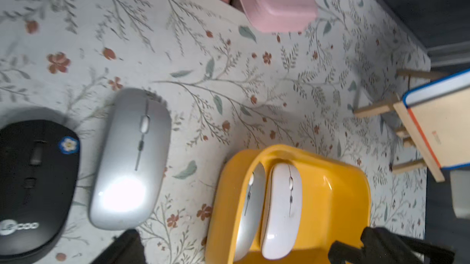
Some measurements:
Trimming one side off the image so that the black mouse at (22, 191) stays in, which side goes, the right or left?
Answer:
right
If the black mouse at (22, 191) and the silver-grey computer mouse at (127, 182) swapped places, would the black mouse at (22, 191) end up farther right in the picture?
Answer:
yes
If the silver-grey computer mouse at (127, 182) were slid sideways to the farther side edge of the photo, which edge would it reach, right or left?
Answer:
right
